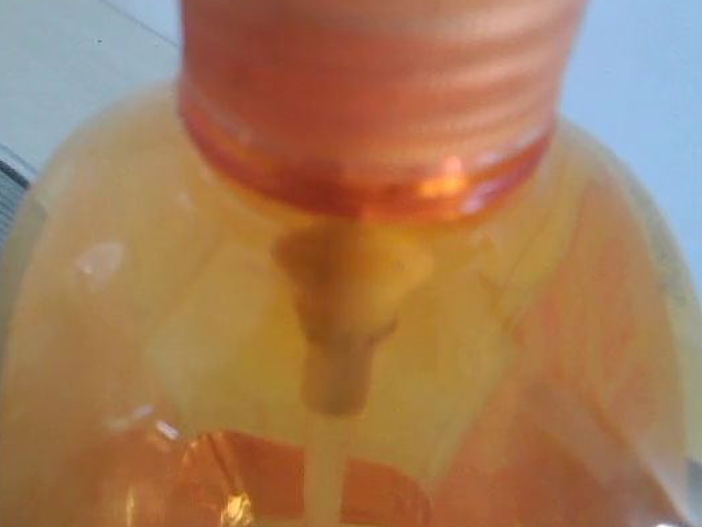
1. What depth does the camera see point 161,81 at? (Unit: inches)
15.8
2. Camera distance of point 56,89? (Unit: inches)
14.1
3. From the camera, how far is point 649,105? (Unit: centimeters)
34.7
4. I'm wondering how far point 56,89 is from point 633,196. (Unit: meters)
0.328
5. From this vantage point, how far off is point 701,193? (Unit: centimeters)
37.0
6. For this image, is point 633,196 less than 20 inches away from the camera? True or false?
True.
